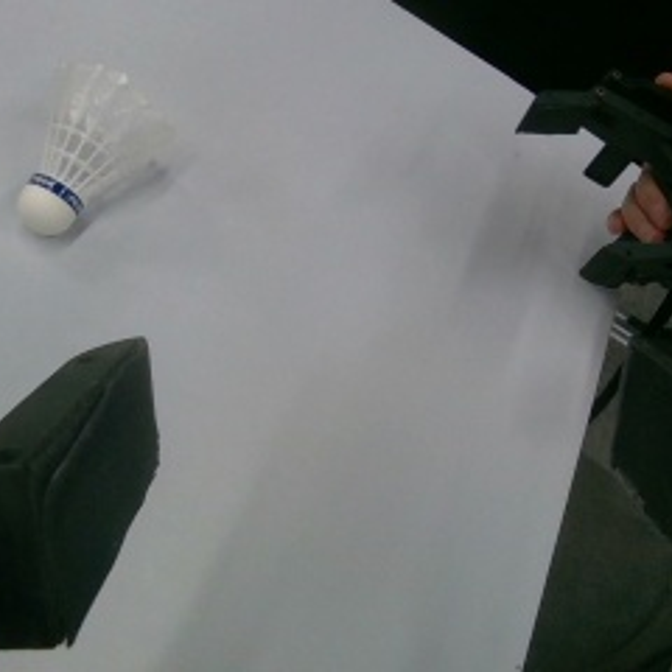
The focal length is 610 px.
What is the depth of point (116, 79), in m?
0.28
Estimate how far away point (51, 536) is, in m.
0.07
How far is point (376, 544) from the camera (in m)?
0.28
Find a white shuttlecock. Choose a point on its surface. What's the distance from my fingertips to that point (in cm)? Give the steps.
Where the fingertips would meet: at (377, 376), depth ≈ 11.4 cm
White shuttlecock: at (107, 130), depth ≈ 28.5 cm
Ahead = object depth - fingertip depth = 28.5 - 11.4 = 17.1 cm
Right of the fingertips ≈ -11.2 cm
Down from the fingertips ≈ -10.4 cm
Total distance = √(ahead² + right² + down²) = √(17.1² + (-11.2)² + (-10.4)²) = 22.9 cm
